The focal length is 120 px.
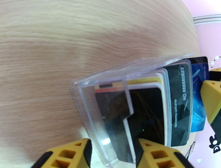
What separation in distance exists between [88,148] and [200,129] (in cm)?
13.0

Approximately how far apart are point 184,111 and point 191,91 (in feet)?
0.058

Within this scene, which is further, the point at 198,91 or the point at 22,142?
the point at 198,91

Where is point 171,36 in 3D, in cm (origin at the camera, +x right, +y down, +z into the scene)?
(12.3, -10.1, 19.7)

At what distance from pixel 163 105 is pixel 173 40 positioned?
20.0cm

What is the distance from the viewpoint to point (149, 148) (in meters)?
0.069

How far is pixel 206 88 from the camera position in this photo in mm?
81

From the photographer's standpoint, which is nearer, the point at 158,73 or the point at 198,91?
the point at 158,73

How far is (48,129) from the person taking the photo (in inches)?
3.12

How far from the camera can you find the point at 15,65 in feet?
0.203

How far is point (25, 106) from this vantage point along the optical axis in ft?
0.224

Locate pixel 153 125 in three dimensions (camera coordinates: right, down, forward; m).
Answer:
(0.028, 0.027, 0.072)

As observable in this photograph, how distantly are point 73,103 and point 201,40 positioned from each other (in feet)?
2.274

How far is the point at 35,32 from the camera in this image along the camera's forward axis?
0.226ft

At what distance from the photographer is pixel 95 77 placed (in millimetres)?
97

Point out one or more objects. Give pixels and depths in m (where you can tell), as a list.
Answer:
- clear plastic rack (110,82)
- blue card (197,105): 0.097 m

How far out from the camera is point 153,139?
0.242ft
